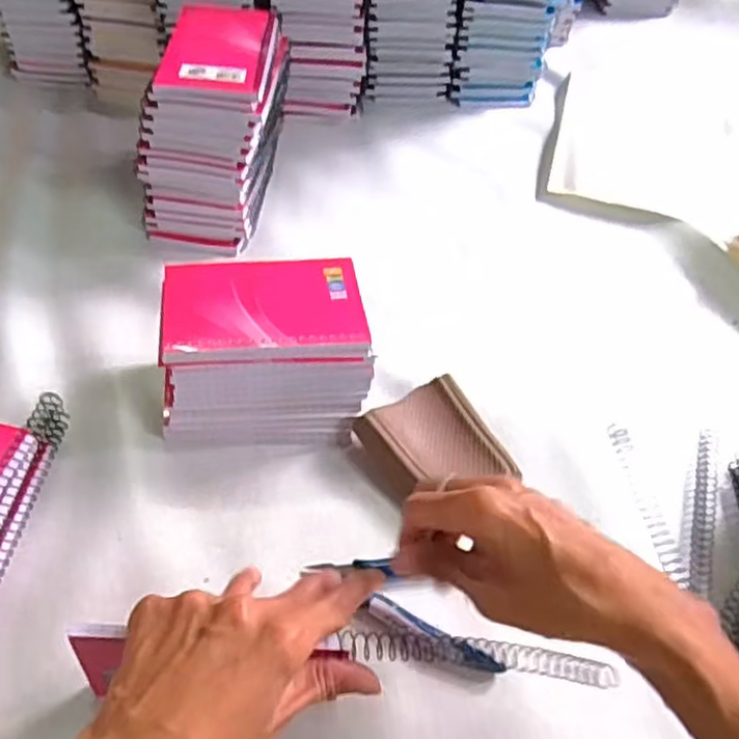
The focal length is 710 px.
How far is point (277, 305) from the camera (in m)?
0.46
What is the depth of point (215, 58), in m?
0.57
